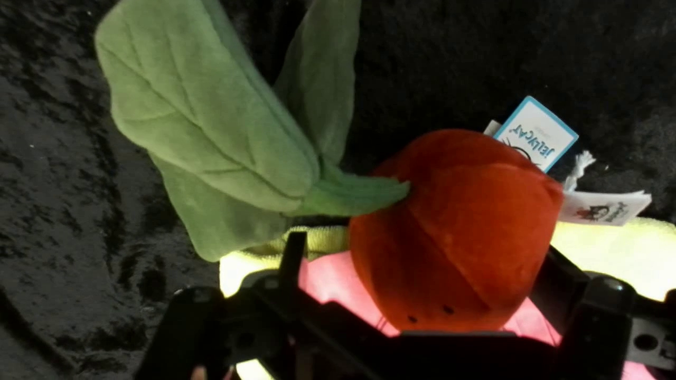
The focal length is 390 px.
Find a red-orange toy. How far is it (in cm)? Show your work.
Position in the image: (459, 226)
Endpoints: (389, 207), (536, 277)
Apparent size = sqrt((536 - 389)**2 + (277 - 207)**2) = 163 px
Real size ~ 4.9 cm
Distance = focal length * real size / apparent size = 390 * 4.9 / 163 = 11.7 cm
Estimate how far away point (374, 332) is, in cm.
8.7
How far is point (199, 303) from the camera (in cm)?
10.3
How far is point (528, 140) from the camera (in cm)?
18.3
